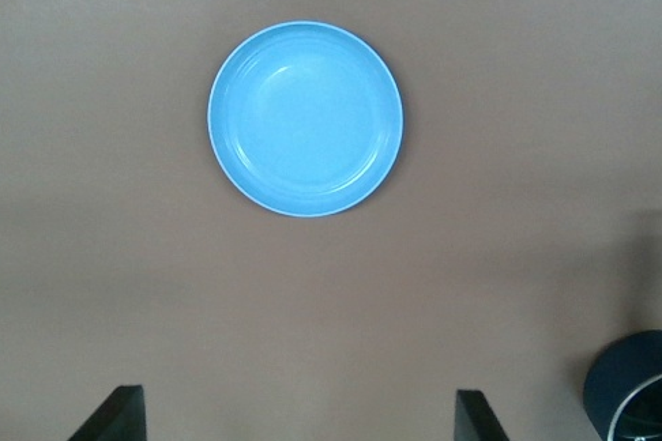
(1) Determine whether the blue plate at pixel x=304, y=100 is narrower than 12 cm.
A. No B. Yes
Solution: A. No
